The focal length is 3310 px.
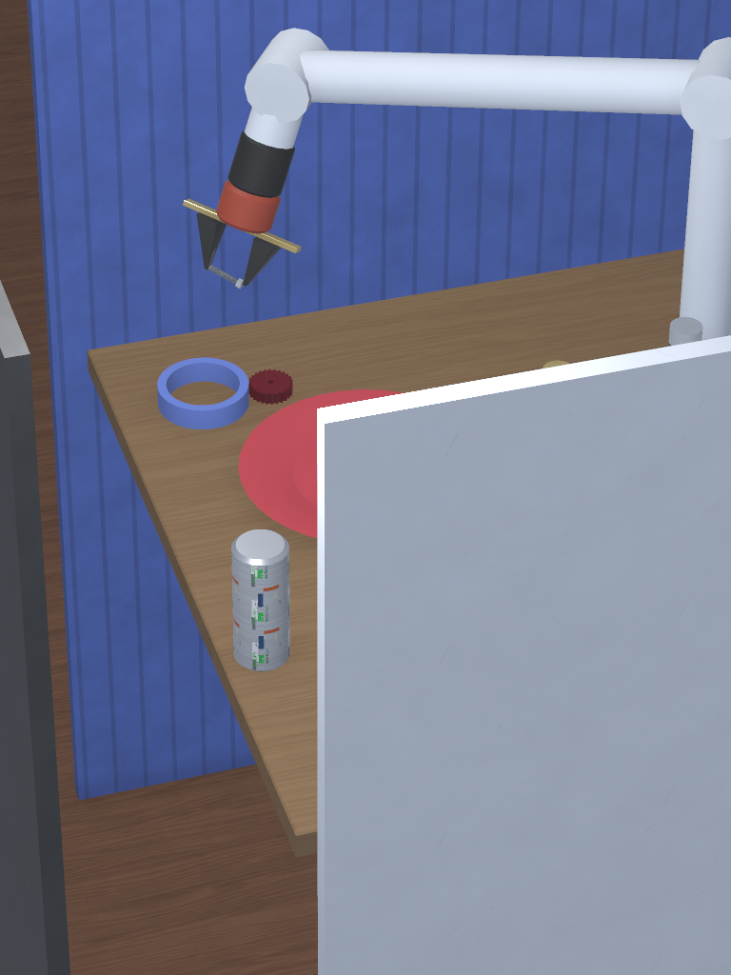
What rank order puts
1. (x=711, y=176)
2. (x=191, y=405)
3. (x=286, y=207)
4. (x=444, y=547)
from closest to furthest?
(x=444, y=547)
(x=711, y=176)
(x=191, y=405)
(x=286, y=207)

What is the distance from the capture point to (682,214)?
3831 mm

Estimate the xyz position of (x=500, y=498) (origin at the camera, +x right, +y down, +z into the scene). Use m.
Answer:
(0.106, 0.009, 2.603)

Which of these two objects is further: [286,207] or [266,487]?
[286,207]

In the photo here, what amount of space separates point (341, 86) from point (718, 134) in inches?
16.26

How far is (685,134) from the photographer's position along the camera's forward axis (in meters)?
3.764

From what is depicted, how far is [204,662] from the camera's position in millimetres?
4011

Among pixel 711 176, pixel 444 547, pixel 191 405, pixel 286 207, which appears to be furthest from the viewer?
pixel 286 207

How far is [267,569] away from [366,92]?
1.856ft

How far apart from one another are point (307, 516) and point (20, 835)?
0.504 meters

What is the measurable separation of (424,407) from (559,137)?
48.98 inches

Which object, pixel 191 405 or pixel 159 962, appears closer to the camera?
pixel 191 405

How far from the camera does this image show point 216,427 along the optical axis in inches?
133.93

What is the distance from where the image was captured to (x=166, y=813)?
4064mm

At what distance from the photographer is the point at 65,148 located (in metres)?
3.524

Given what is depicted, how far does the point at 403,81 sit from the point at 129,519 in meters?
0.773

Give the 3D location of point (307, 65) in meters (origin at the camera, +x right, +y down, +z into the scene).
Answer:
(-0.058, -0.427, 3.348)

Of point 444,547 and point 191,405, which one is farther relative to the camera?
point 191,405

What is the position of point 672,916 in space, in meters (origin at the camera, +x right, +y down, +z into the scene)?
(0.274, 0.383, 2.955)

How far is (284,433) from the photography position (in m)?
3.377

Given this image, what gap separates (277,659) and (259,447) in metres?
0.334

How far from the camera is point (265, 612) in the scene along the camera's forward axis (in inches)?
120.04

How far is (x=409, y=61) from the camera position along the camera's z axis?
10.809ft
